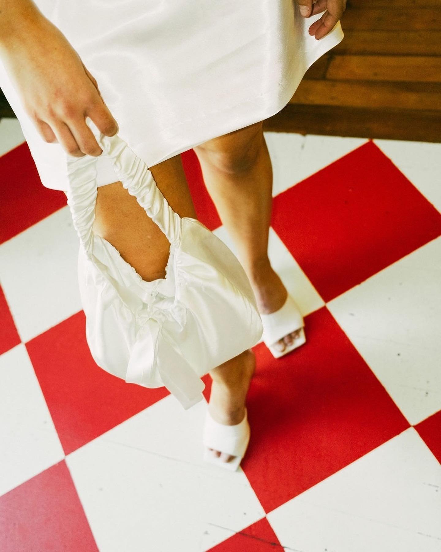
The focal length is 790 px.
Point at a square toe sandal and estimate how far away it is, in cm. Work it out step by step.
Position in the image: (283, 327)
Opposite edges: (273, 356), (292, 298)
Size in pixels = sqrt((292 - 273)^2 + (356 - 298)^2) = 61 px
Actual size: about 12.0 cm
Distance = focal length * actual size / size in pixels = 790 * 12.0 / 61 = 155.4 cm
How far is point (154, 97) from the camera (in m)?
1.165
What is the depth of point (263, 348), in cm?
161.5
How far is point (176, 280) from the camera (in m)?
1.192
